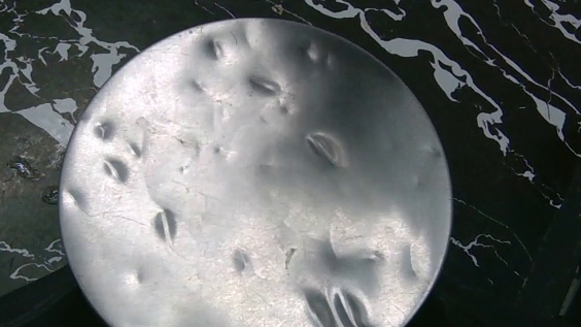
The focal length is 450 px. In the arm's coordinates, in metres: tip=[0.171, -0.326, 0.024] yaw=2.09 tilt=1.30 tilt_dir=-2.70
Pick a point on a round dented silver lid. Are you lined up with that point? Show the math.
Round dented silver lid: pixel (255, 190)
Going straight down, the gripper lands at: (254, 250)
Error right in the image: about -0.014 m
Error up in the image: about -0.007 m (measured parallel to the ground, though from here the point appears above the landing spot)
Image right, in the arm's axes = (cos(yaw), sin(yaw)) = (cos(2.09), sin(2.09)) = (-0.496, 0.868)
Image up, in the arm's axes = (-sin(yaw), cos(yaw)) = (-0.868, -0.496)
Move = error right * image right + error up * image up = -0.014 * (-0.496, 0.868) + (-0.007) * (-0.868, -0.496) = (0.013, -0.009) m
Goal = tip + move = (0.171, -0.326) + (0.013, -0.009) = (0.184, -0.335) m
Length of the move = sqrt(0.013^2 + (-0.009)^2) = 0.016 m
Lined up (within 0.02 m)? 0.016 < 0.02, so yes
